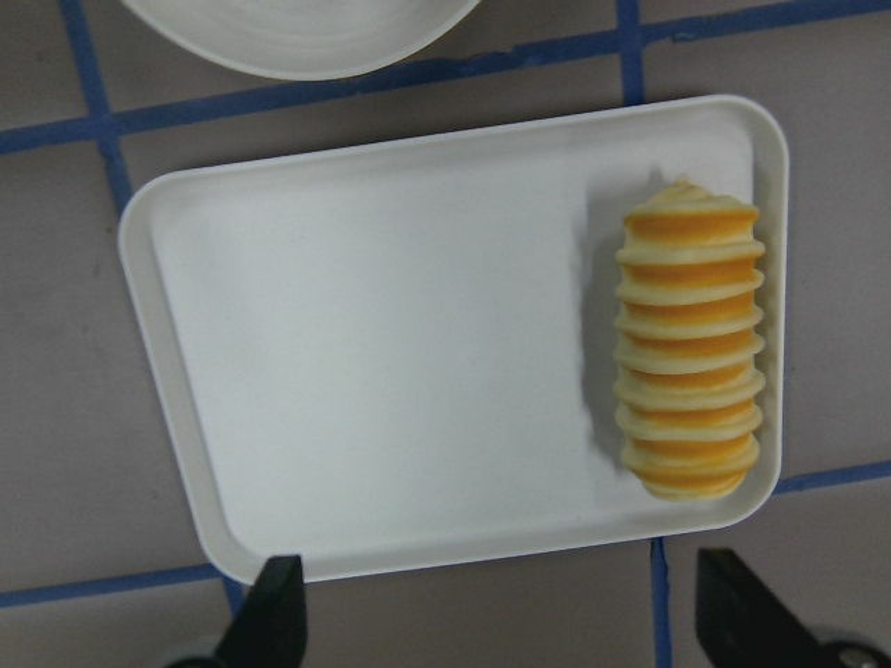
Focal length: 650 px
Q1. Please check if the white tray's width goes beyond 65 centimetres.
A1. no

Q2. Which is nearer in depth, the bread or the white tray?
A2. the bread

